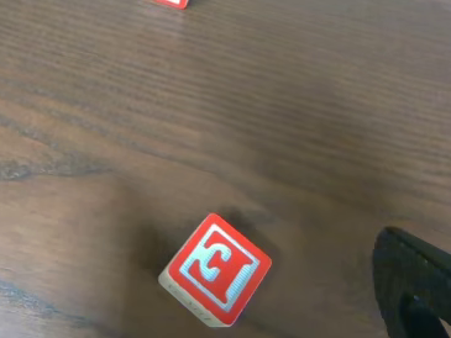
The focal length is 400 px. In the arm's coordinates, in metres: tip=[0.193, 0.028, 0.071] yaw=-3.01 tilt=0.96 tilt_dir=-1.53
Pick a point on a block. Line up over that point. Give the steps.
Block: at (219, 265)
Going straight down, the gripper lands at: (147, 296)
Gap right in the image ≈ 0.024 m
Gap up in the image ≈ 0.009 m
Image right, in the arm's axes = (cos(yaw), sin(yaw)) = (cos(-3.01), sin(-3.01)) = (-0.991, -0.131)
Image up, in the arm's axes = (-sin(yaw), cos(yaw)) = (0.131, -0.991)
Move = gap right × image right + gap up × image up = 0.024 × (-0.991, -0.131) + 0.009 × (0.131, -0.991) = (-0.023, -0.012) m
New position = tip + move = (0.193, 0.028) + (-0.023, -0.012) = (0.170, 0.016) m
Distance to move = √((-0.023)² + (-0.012)²) = 0.026 m
Lined up before the move (within 0.02 m)? 0.026 ≥ 0.02, so no
